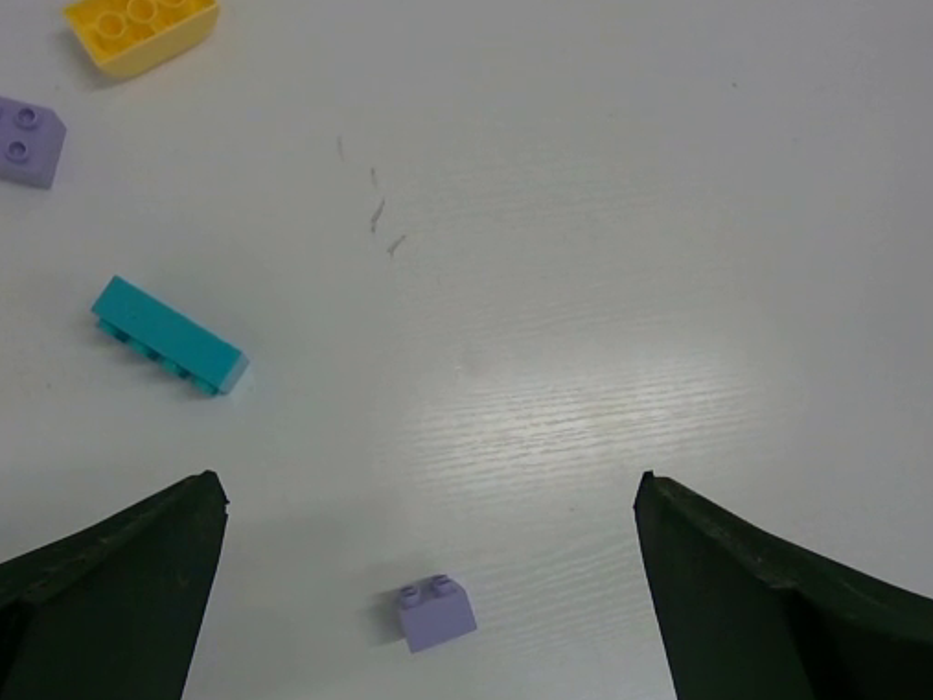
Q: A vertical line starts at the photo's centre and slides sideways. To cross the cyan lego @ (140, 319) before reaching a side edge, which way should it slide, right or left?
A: Left
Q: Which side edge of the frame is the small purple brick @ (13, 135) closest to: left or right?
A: Left
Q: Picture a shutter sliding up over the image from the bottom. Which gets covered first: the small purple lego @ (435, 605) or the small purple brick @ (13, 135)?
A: The small purple lego
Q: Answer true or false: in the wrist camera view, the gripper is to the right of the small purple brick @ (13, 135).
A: True
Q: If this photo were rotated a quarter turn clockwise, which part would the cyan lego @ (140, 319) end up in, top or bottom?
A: Top
